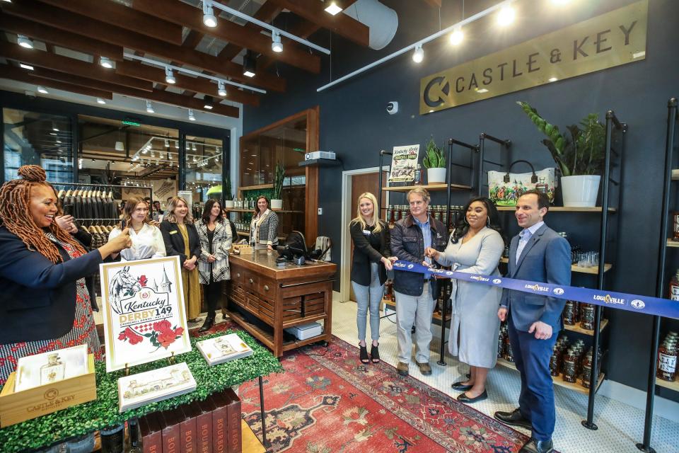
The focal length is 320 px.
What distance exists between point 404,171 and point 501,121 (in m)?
1.07

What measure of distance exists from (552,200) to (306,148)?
13.5ft

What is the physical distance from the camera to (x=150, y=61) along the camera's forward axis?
4480 millimetres

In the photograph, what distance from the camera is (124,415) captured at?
114cm

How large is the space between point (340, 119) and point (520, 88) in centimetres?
274

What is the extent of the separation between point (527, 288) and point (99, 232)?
5293 mm

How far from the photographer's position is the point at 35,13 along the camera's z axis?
141 inches

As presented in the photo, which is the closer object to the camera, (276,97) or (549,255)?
(549,255)

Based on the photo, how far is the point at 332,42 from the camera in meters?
5.11

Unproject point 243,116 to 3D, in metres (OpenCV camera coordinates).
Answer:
(-2.37, -2.72, 7.86)

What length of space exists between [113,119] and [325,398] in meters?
7.18

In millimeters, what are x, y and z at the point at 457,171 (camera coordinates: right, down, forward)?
(1335, -621, 3600)

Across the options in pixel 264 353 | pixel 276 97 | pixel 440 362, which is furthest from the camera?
pixel 276 97

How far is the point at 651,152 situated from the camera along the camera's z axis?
2.38 m

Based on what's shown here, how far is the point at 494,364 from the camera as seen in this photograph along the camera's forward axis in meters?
2.39

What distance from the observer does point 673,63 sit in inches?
90.4

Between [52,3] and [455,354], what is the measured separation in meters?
5.13

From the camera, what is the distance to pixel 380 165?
3.73m

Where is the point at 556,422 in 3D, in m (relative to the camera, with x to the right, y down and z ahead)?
(1.54, 1.39, 2.26)

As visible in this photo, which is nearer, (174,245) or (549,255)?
(549,255)

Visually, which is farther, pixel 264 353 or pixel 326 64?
pixel 326 64

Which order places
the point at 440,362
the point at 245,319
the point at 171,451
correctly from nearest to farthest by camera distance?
the point at 171,451 → the point at 440,362 → the point at 245,319

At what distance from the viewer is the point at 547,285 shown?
74.5 inches
